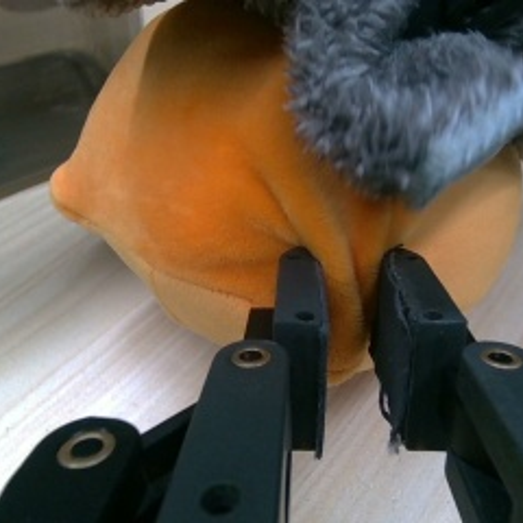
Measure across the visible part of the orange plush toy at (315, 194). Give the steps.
Actual span: about 13.4 cm
Endpoints: (89, 121), (505, 255)
Span in pixels = sqrt((505 - 89)^2 + (255 - 121)^2) = 437 px
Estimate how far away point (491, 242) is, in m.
0.141
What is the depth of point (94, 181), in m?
0.148
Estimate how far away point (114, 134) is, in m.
0.128
